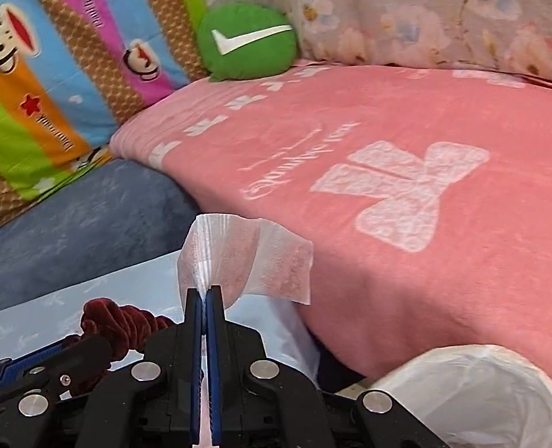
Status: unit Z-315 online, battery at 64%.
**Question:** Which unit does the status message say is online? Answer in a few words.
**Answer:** Z-315

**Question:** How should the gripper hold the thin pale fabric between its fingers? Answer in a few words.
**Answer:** Gently, without tugging it.

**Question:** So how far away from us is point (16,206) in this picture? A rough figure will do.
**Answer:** 882 millimetres

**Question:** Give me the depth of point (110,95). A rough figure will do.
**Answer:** 989 millimetres

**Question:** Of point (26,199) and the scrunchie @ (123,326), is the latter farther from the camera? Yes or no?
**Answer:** no

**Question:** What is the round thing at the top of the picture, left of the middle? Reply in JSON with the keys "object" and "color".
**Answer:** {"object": "cushion with a white check mark", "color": "green"}

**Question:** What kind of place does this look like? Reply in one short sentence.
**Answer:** It looks like a bed with a pink patterned cover.

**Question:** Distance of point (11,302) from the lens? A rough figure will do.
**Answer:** 608 millimetres

